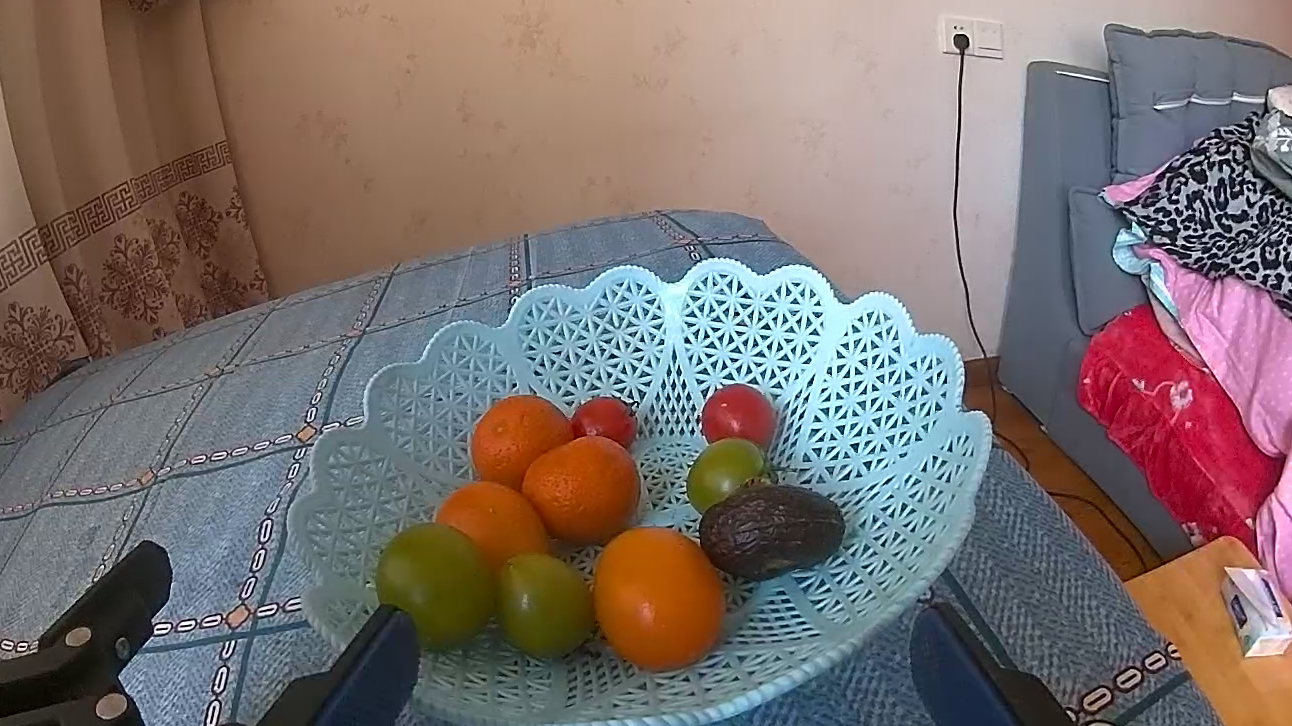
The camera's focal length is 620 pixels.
Fingers open to 2 cm. Is the smooth orange at (659, 597) too wide for them? Format: JSON Answer: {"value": true}
answer left or right: which way must the fruit basket at (867, 405) move to be horizontally centred in the image? Format: JSON Answer: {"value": "left"}
If we moved the power socket instead of the camera, which way sideways would it need to go to be horizontally centred in the photo? Format: JSON Answer: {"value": "left"}
Given the small green tomato at (727, 475), is the power socket left or right of it in the image? Format: JSON Answer: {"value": "right"}
Does moving the fruit basket at (867, 405) to where the power socket is mean moving it farther from the camera or closer to the camera? Format: JSON Answer: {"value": "farther"}
What horizontal direction, left or right, takes the smooth orange at (659, 597) to the fruit basket at (867, 405) in this picture? Format: JSON Answer: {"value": "right"}
